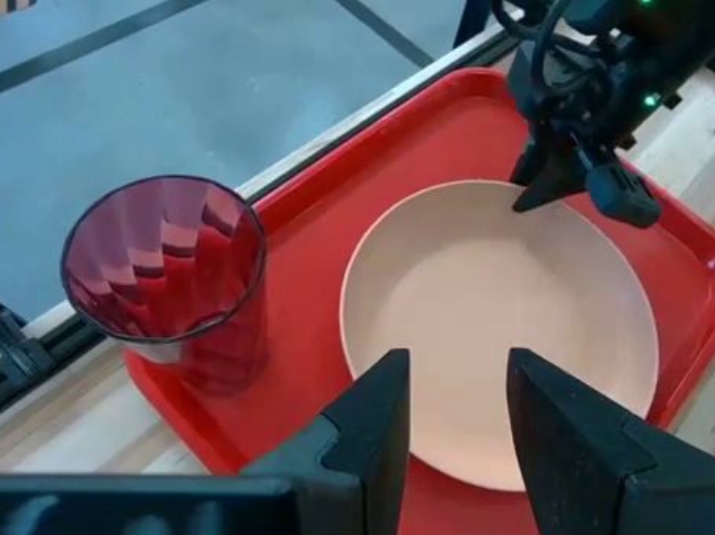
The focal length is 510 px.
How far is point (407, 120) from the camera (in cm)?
48.9
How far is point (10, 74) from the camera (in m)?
1.460
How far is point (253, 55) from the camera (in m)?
1.644
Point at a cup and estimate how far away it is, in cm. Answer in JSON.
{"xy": [165, 242], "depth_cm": 28.3}
